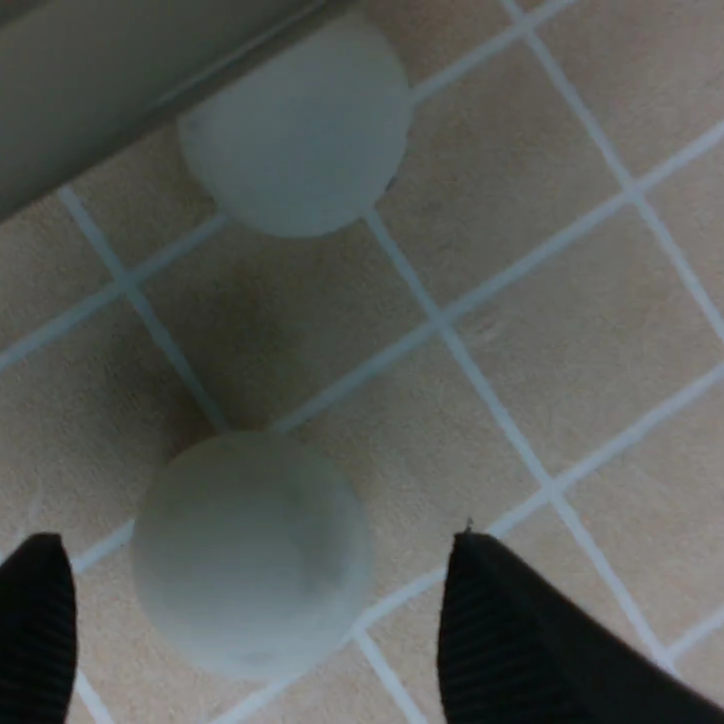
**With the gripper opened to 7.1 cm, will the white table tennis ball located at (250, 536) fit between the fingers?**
yes

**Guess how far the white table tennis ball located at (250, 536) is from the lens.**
about 13.6 cm

